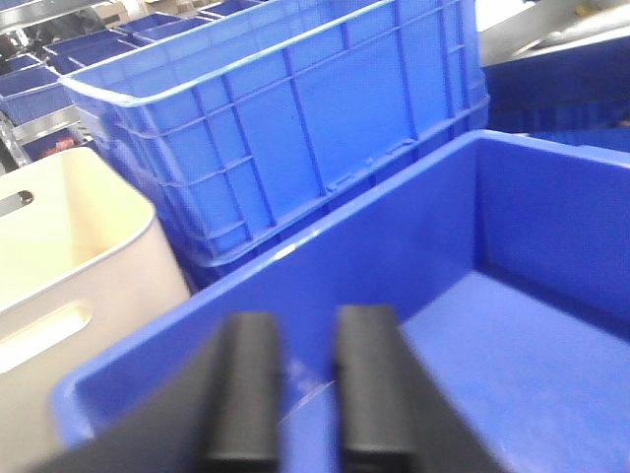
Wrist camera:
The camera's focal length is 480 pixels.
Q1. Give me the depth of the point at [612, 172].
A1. 0.41 m

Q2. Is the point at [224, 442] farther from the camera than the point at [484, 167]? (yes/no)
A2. No

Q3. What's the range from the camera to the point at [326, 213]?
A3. 0.50 m

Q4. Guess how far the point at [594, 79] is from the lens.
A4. 0.60 m

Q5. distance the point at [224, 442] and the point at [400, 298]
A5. 0.47 m

